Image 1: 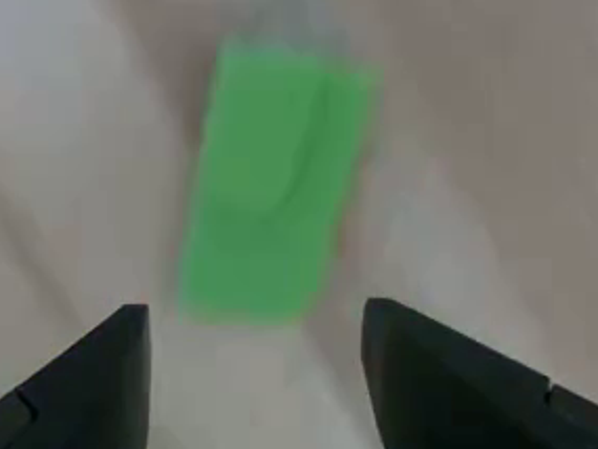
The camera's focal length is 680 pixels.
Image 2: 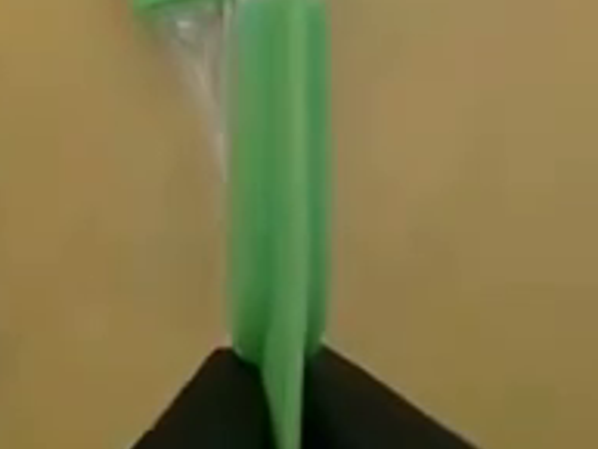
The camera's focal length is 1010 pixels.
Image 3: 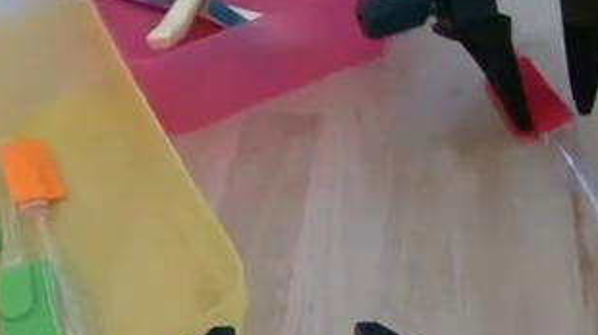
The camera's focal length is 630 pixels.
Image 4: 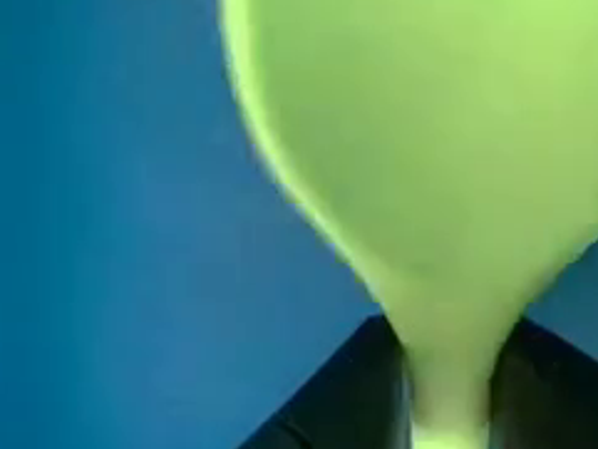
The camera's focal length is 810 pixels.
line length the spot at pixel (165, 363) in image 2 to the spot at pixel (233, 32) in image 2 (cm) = 5
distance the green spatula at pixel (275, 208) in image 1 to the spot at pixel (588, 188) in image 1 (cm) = 7
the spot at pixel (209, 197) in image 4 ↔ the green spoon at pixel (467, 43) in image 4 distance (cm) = 7
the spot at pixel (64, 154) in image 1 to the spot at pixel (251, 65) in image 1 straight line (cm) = 4
